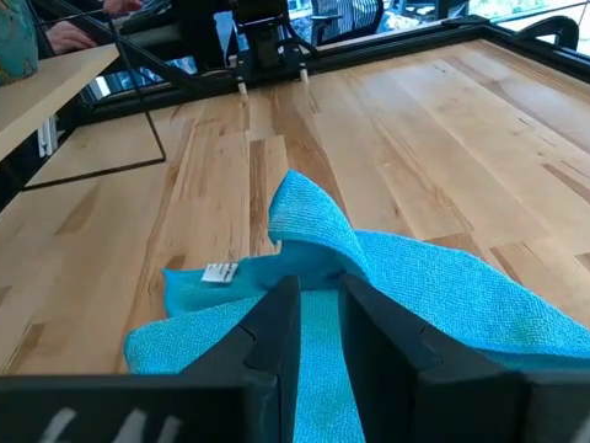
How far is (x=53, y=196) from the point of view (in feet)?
1.62

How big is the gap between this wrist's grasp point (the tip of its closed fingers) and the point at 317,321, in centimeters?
13.1

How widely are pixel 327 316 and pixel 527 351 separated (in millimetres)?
103

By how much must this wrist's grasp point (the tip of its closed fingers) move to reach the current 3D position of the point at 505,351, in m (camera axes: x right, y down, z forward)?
(0.096, 0.045, 0.089)

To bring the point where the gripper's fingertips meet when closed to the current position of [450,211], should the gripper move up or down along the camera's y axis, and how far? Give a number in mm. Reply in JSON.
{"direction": "up", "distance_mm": 28}

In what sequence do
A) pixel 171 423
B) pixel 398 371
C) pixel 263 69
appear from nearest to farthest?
1. pixel 171 423
2. pixel 398 371
3. pixel 263 69

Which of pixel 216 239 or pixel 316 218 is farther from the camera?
pixel 216 239

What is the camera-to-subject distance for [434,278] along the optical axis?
0.776 feet

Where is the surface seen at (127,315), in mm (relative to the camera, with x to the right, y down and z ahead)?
(-128, 72, 299)

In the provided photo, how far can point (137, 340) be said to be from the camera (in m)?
0.24

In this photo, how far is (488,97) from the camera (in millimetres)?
497

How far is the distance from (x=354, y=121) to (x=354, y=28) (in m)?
2.58

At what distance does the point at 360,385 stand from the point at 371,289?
0.84 inches

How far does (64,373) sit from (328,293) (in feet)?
0.62

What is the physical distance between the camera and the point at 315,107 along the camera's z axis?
0.57m

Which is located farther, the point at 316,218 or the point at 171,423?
the point at 316,218

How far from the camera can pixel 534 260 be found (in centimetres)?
27.3

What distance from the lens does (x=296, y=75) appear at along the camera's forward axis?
2.292ft

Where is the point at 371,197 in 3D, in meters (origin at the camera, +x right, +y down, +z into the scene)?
(0.070, -0.022, 0.365)

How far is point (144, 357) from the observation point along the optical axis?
0.23 metres

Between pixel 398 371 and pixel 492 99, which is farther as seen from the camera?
pixel 492 99

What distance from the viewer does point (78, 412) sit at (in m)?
0.03

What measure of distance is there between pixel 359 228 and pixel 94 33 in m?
0.58

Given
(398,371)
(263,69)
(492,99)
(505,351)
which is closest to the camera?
(398,371)

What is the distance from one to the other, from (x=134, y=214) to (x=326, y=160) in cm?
21.3

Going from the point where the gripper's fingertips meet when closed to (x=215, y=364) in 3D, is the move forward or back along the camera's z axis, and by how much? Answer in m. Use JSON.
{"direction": "back", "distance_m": 0.050}

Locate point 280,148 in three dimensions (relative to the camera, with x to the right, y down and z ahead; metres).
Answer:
(-0.017, -0.088, 0.479)
